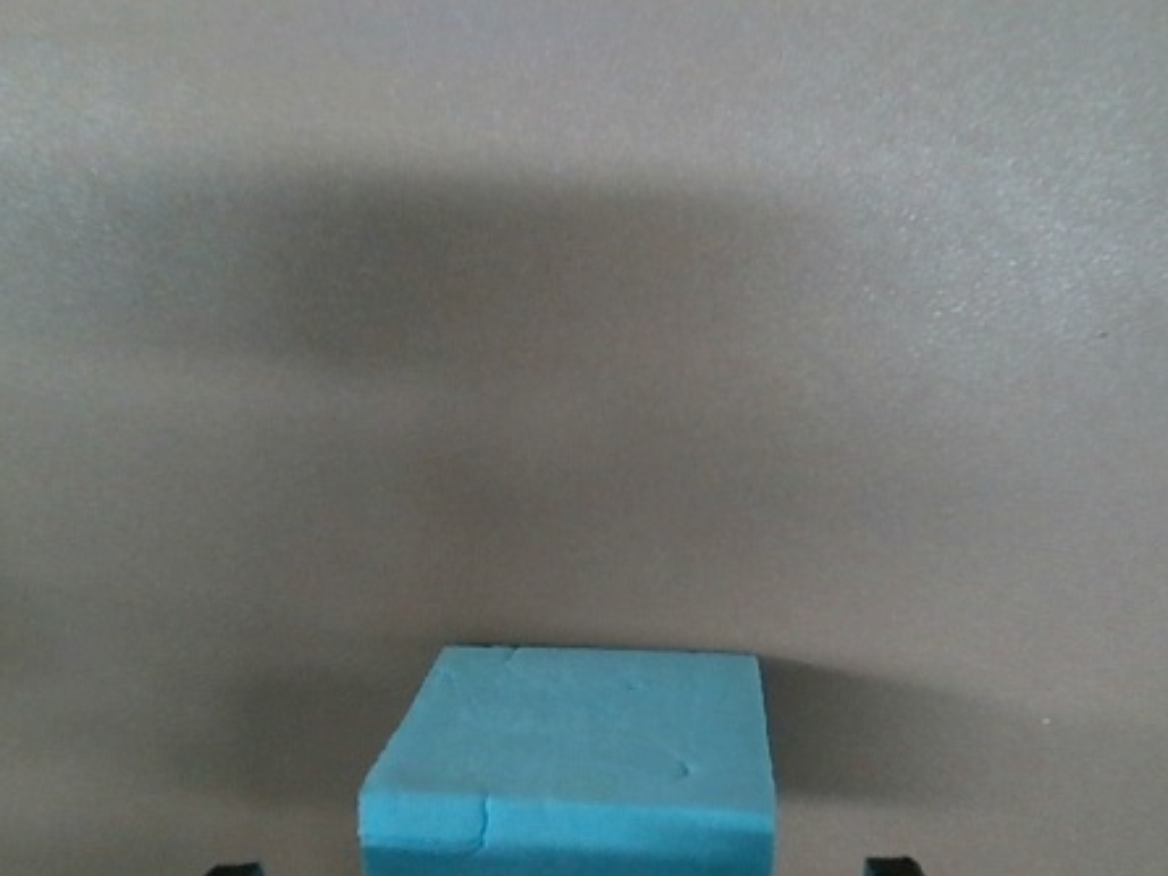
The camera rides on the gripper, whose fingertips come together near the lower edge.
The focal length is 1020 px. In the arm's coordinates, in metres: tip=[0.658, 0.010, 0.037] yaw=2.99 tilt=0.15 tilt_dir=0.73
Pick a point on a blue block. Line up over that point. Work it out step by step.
Blue block: pixel (568, 803)
Where the gripper would land: (569, 874)
Error right in the picture ≈ 0.002 m
Error up in the picture ≈ 0.021 m
Picture right, in the arm's axes = (cos(yaw), sin(yaw)) = (cos(2.99), sin(2.99)) = (-0.989, 0.151)
Picture up, in the arm's axes = (-sin(yaw), cos(yaw)) = (-0.151, -0.989)
Move = error right × picture right + error up × picture up = 0.002 × (-0.989, 0.151) + 0.021 × (-0.151, -0.989) = (-0.005, -0.020) m
Goal = tip + move = (0.658, 0.010) + (-0.005, -0.020) = (0.653, -0.010) m
Distance to move = √((-0.005)² + (-0.020)²) = 0.021 m
Lined up before moving (within 0.02 m)? 0.021 ≥ 0.02, so no
